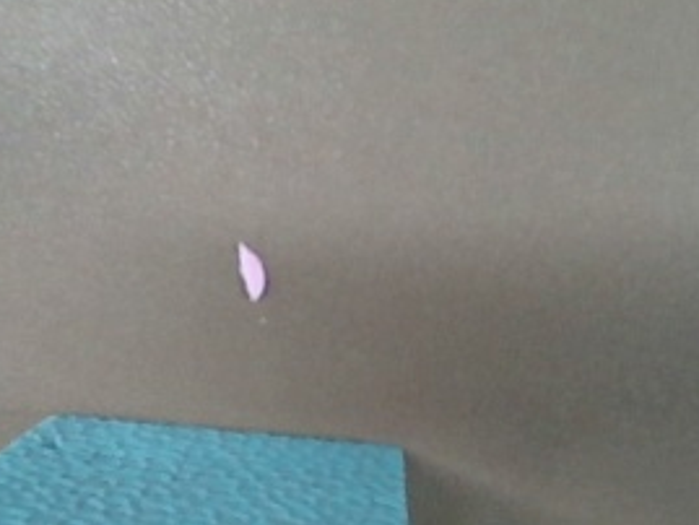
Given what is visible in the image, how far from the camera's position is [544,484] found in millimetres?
165

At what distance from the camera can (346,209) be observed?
16.2 cm

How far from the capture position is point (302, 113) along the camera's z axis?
160 millimetres

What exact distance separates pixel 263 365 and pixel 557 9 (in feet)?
0.232

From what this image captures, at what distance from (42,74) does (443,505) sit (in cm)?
9.6

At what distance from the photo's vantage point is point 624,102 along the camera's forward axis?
16.0 cm

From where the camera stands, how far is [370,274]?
0.533 ft

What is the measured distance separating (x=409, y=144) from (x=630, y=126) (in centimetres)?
3.3

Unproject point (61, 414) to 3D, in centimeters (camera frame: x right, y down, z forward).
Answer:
(-4.9, 2.6, 16.6)

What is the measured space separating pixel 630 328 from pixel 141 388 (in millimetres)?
78

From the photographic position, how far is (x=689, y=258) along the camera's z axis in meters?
0.161

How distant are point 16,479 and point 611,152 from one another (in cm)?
10.0

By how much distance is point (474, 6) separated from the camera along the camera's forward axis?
0.521 feet

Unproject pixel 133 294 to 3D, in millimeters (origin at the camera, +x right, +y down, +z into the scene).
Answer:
(-36, 5, 164)

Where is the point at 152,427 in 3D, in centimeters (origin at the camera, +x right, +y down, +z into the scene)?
(-3.3, 2.7, 16.4)

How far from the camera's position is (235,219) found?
16.2 cm

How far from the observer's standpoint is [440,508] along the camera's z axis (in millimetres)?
165

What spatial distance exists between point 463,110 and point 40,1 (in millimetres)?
69
